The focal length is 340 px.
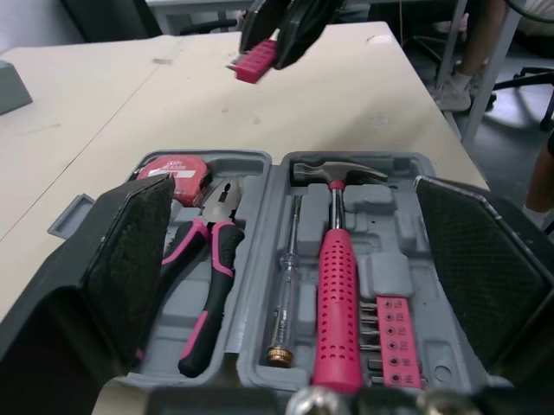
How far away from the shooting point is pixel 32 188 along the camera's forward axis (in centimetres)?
34.5

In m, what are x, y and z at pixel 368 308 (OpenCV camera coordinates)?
(0.049, 0.055, 0.182)

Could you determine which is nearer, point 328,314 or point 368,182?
point 328,314

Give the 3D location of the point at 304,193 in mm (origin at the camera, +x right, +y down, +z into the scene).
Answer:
(21, -10, 265)

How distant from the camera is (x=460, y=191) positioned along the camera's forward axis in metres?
0.076

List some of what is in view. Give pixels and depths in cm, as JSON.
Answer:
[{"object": "pink-handled hammer", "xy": [338, 295], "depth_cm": 18.3}]

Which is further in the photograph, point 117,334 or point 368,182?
point 368,182

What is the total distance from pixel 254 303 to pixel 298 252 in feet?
0.167

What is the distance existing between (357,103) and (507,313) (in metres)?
0.385

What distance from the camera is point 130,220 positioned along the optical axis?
0.069 meters

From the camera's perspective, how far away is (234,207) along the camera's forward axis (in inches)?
9.89

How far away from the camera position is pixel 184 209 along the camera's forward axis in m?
0.256

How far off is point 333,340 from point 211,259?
8.8 centimetres

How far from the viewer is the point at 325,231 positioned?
23.1 cm

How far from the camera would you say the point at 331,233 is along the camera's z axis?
221 mm

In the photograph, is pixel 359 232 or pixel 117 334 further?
pixel 359 232

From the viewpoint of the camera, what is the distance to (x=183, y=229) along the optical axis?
23.3cm

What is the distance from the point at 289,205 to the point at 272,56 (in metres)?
0.104
